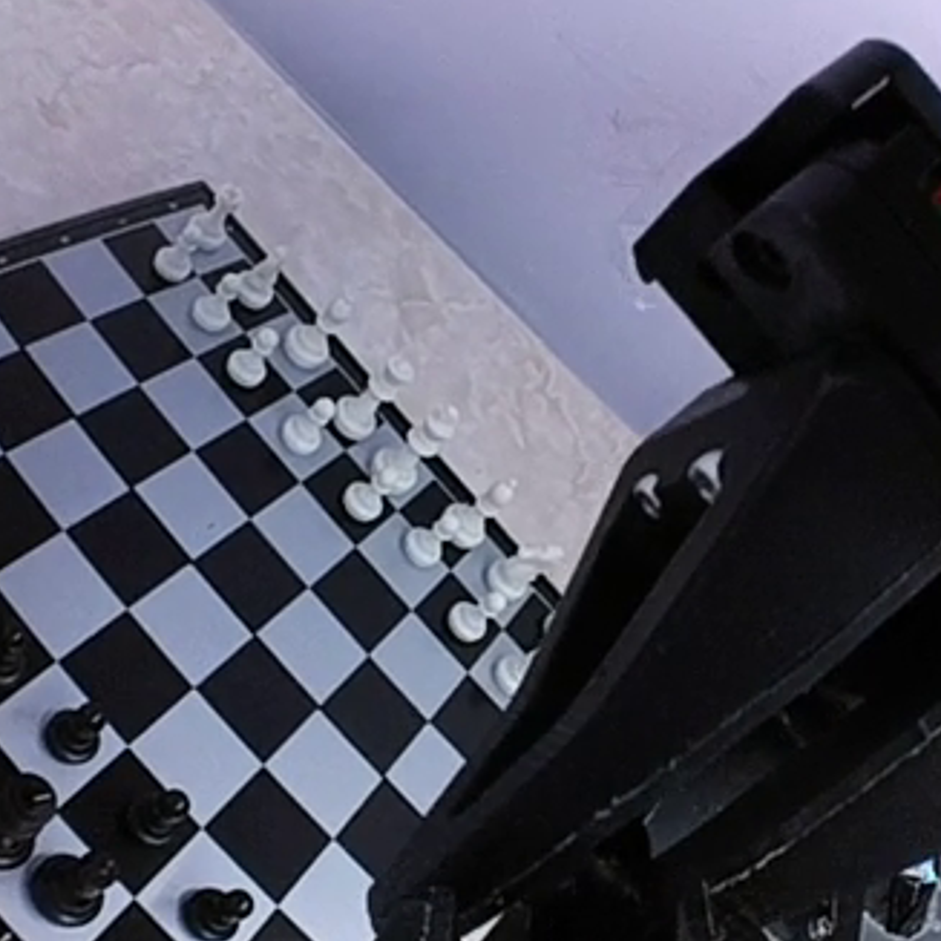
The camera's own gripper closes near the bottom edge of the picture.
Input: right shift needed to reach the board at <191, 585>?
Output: No
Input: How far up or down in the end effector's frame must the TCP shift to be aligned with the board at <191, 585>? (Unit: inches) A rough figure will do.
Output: 4 in down
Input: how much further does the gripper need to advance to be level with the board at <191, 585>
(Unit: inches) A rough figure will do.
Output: 8 in
